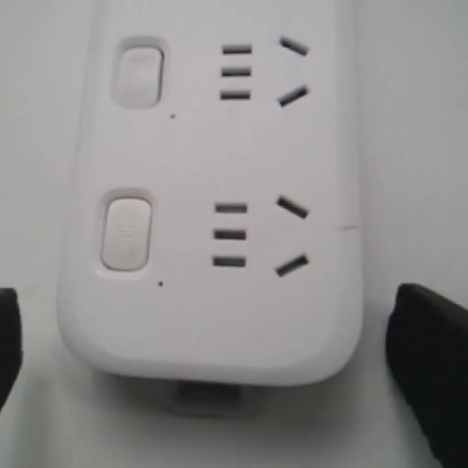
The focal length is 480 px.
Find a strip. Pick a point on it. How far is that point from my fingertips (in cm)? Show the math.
Where the fingertips would meet: pixel (209, 340), depth ≈ 12.0 cm
Strip: pixel (214, 302), depth ≈ 11.0 cm
Ahead = object depth - fingertip depth = 11.0 - 12.0 = -1.0 cm
Right of the fingertips ≈ 0.1 cm
Down from the fingertips ≈ -1.1 cm
Distance = sqrt(ahead^2 + right^2 + down^2) = sqrt((-1.0)^2 + 0.1^2 + (-1.1)^2) = 1.5 cm
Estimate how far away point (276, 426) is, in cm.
12.9
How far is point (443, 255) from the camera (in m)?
0.14
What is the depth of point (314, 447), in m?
0.13
